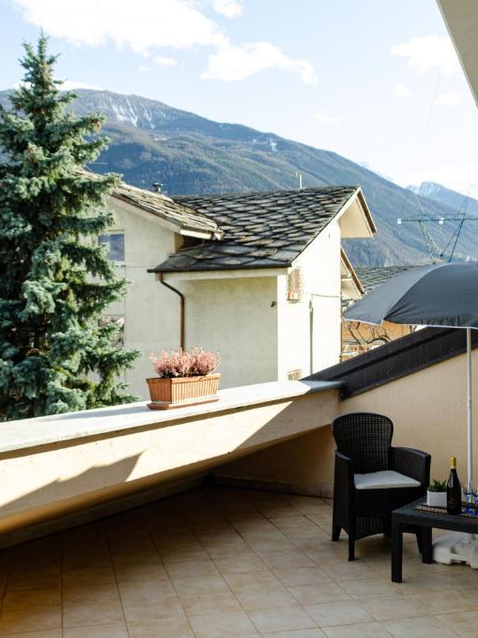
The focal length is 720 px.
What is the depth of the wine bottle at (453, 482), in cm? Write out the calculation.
Edge pixels: (453, 456), (454, 515)
Physical span ≈ 38.5 cm
Span in pixels = √((454 - 453)² + (515 - 456)²) = 59 px
Distance = focal length · physical span / span in pixels = 720 · 38.5 / 59 = 469.8 cm
